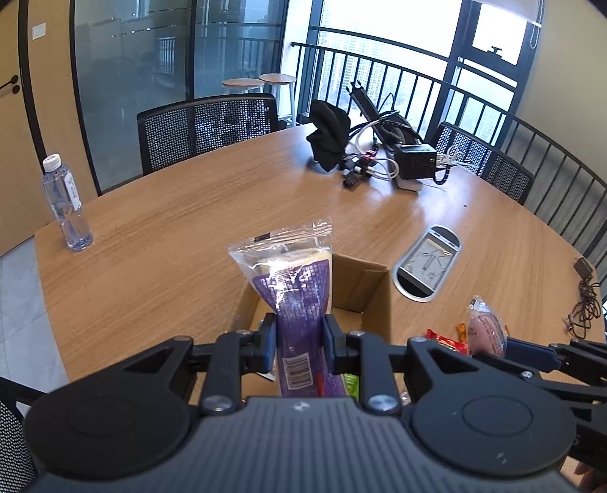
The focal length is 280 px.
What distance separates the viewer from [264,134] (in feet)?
2.87

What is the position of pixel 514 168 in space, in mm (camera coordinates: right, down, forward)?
(793, -316, 790)

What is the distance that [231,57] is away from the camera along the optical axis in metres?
1.75

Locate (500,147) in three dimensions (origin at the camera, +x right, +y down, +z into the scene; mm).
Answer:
(1218, -650, 1313)

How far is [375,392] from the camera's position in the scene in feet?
0.21

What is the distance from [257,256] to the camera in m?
0.15

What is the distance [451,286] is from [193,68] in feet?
6.65

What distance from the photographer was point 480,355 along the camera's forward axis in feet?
0.51

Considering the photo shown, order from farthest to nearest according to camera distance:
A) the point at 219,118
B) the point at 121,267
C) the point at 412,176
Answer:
the point at 219,118
the point at 412,176
the point at 121,267

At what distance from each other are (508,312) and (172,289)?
23.21 inches

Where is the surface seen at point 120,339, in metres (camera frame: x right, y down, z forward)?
(-0.238, 0.114, 0.308)

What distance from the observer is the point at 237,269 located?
0.42 m

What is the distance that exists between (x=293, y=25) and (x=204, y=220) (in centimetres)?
227.6

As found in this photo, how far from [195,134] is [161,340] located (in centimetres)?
67.2

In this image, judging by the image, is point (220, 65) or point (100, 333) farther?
point (220, 65)

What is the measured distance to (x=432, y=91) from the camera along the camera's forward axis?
1.48 m

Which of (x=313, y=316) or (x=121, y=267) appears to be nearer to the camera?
(x=313, y=316)

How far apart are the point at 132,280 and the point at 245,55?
2177mm

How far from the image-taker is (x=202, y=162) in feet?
2.12

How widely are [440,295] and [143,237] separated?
526mm

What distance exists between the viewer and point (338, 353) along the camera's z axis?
3.97 inches

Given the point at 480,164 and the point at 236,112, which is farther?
the point at 480,164

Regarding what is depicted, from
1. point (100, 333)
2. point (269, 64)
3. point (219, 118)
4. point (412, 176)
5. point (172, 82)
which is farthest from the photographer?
point (269, 64)
